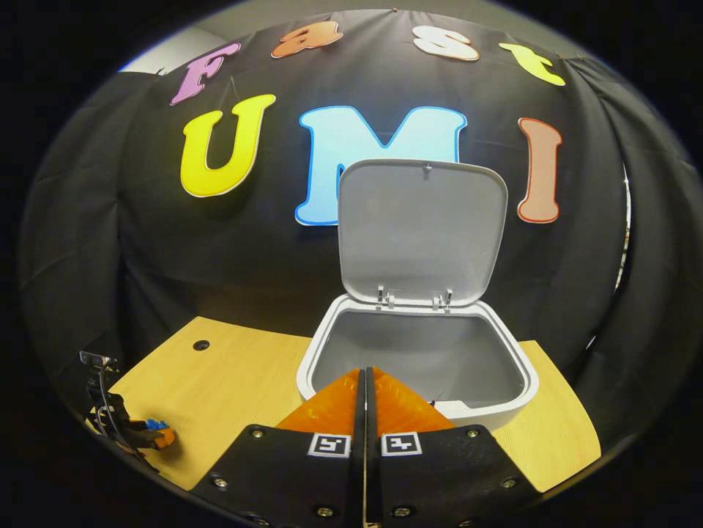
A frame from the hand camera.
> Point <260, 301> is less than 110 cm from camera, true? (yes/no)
Yes
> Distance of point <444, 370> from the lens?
33.2 cm
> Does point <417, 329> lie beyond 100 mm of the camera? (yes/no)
Yes
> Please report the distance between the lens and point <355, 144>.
41.0 cm
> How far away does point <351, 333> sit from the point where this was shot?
31.4 cm
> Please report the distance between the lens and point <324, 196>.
45.9 cm
